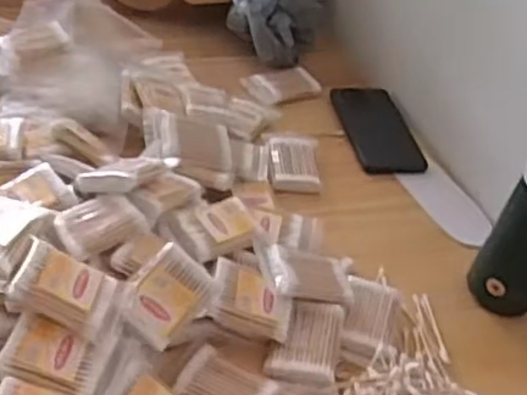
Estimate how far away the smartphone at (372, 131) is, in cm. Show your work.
Edge pixels: (331, 89), (425, 170)
Physical size across the line of sight ~ 14.2 cm
Size in pixels = sqrt((425 - 331)**2 + (170 - 89)**2) = 124 px
Focal length ~ 750 px
Distance from the camera = focal length * physical size / size in pixels = 750 * 14.2 / 124 = 85.9 cm
